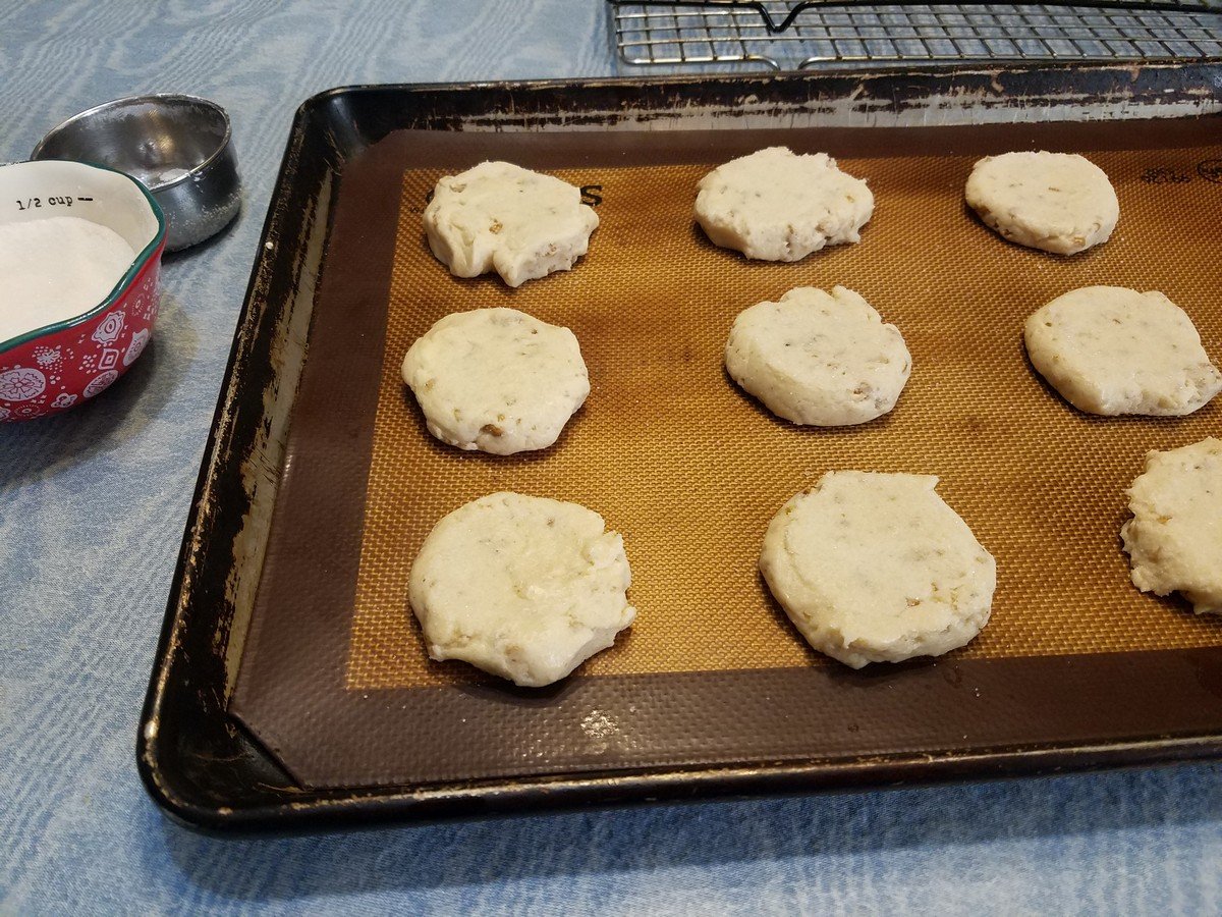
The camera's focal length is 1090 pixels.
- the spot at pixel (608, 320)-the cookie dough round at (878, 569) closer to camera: the cookie dough round at (878, 569)
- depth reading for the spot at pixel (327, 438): 34.0 cm
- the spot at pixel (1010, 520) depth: 33.3 cm
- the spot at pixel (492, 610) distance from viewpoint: 29.9 cm
